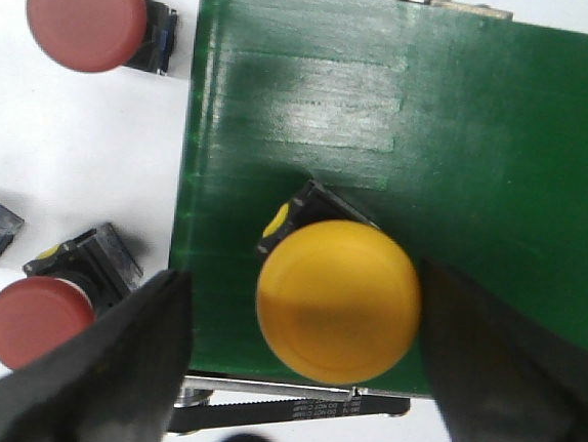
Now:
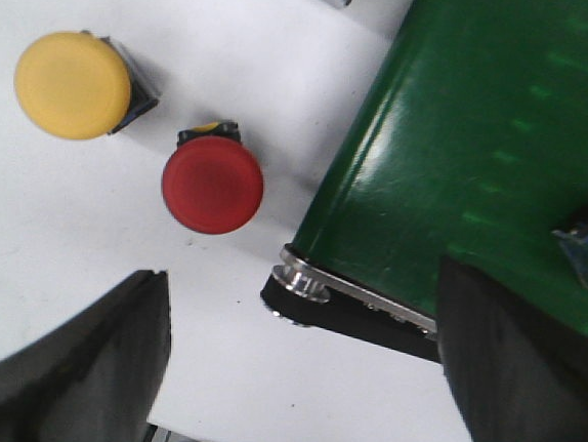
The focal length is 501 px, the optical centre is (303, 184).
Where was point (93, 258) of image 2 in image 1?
hidden
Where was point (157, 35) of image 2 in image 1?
[0, 162]
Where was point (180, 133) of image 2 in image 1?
[25, 266]
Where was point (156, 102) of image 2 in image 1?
[9, 237]
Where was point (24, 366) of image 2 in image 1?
on the gripper
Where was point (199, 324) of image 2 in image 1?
hidden
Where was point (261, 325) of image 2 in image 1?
hidden
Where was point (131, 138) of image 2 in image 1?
[13, 267]
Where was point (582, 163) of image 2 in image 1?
[433, 174]
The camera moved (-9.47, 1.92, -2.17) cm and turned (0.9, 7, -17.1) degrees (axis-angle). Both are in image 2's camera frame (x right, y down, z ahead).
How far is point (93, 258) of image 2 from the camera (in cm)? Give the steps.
Match in image 1: hidden, so can't triangulate
Depth by eye ~ 26.6 cm
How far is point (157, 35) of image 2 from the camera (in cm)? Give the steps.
Match in image 1: (0, 162)
Lens distortion: small
Without the rotation = (0, 162) rotated by (-0.9, -7, 17.1) degrees = (-68, 63)
Disparity in x = -68 - 157 = -225 px
Pixels from centre = -68 - 303 = -371 px
Depth = (focal length * move right - pixels from centre * move ahead) / disparity = (501 * (-9.47) - (-371) * (-2.17)) / (-225) = (-4744.47 - 805.07) / (-225) = -5549.54 / (-225) = 24.7 cm
